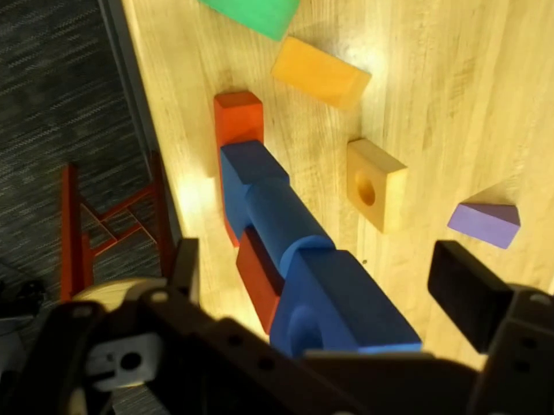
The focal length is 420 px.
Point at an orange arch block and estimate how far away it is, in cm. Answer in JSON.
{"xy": [314, 71], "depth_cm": 37.0}
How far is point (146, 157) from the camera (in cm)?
143.8
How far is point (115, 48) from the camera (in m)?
1.249
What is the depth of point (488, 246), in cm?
62.6
